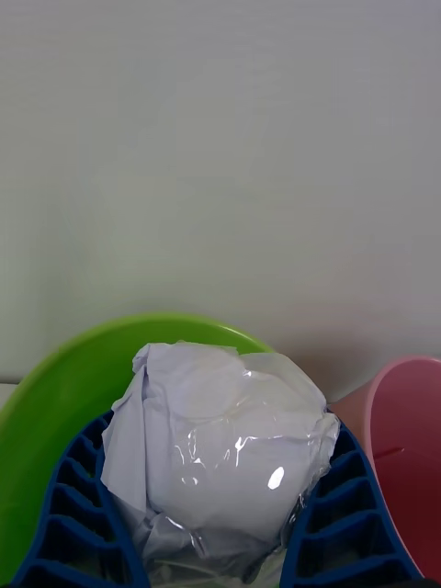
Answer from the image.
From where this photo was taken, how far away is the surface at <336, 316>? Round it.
32 cm

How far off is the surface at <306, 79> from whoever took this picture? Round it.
18 cm

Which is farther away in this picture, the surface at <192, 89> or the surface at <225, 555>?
the surface at <192, 89>

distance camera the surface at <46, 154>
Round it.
19 cm

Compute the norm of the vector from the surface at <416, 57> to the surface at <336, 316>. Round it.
20 cm

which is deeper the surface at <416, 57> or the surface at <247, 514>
the surface at <416, 57>

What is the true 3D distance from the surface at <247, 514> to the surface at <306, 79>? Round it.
19 cm

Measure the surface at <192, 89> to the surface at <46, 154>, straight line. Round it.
9 cm

